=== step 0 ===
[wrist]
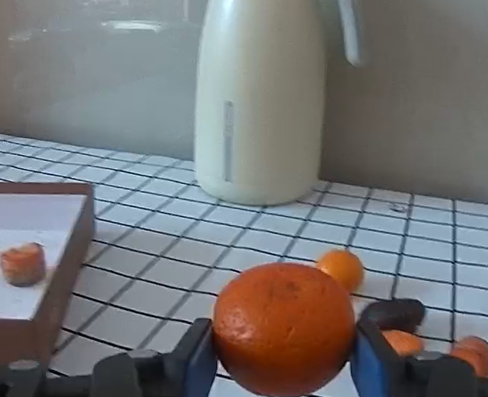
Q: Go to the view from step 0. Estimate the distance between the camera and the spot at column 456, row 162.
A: 59.3 cm
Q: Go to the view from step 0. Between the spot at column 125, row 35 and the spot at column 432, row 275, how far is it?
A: 49.9 cm
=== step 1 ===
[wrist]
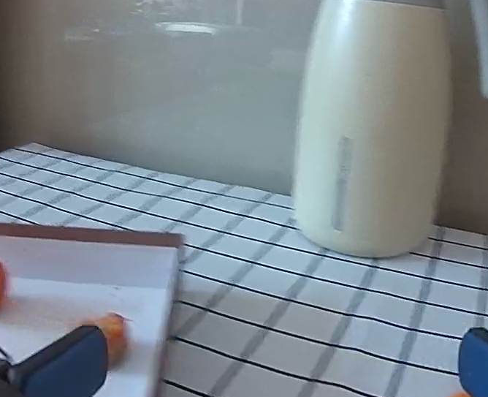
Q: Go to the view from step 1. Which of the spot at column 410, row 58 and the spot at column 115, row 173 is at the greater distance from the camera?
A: the spot at column 115, row 173
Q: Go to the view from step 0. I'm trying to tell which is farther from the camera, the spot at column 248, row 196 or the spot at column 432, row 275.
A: the spot at column 248, row 196
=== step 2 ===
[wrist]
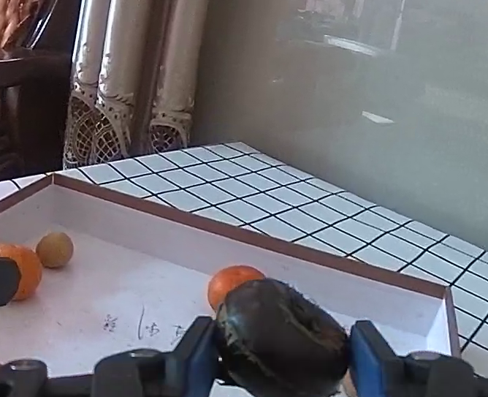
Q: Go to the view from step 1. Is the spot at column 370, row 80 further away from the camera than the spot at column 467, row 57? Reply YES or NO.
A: NO
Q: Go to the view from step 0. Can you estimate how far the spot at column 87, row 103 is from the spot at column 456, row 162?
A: 49.9 cm
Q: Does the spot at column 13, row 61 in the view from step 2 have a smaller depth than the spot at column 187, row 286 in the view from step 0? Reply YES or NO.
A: NO
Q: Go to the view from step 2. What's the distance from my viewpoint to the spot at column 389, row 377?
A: 10.0 cm
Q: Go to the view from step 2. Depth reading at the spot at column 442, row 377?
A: 8.5 cm
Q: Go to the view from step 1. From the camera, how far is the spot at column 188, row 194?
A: 59.3 cm
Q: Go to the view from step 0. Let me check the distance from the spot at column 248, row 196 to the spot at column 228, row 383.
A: 26.9 cm
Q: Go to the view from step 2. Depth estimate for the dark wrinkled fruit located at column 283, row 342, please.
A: 12.8 cm
